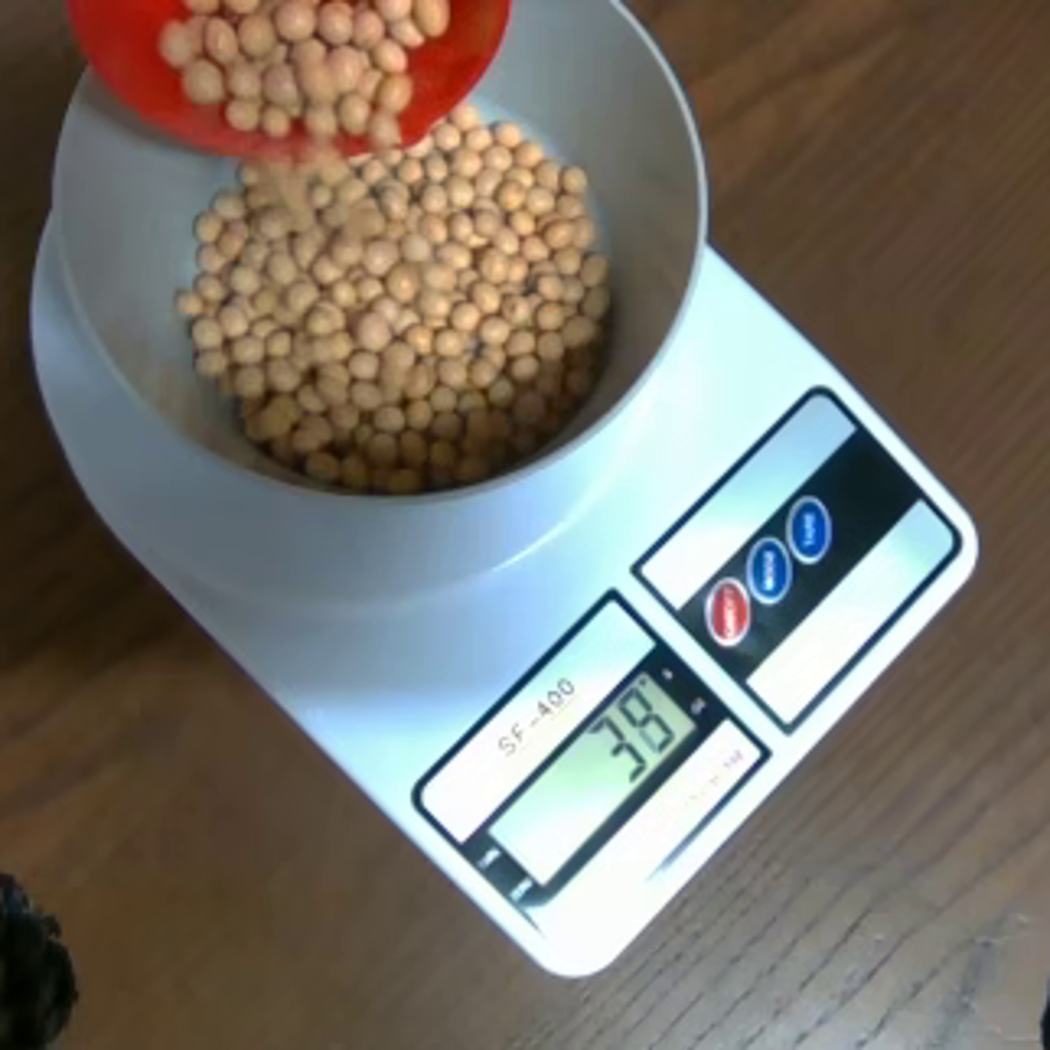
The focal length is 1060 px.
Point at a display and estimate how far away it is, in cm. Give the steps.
Pixel: (640, 728)
Edges: (513, 855), (670, 699)
Apparent size = √((670 - 513)² + (855 - 699)²) = 221 px
Actual size ≈ 5.1 cm
Depth = focal length · actual size / apparent size = 1060 · 5.1 / 221 = 24.5 cm
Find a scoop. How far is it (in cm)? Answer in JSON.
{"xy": [161, 99], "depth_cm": 17.5}
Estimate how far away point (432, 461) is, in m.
0.22
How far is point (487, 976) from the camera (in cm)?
25.5
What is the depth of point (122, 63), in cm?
17.2
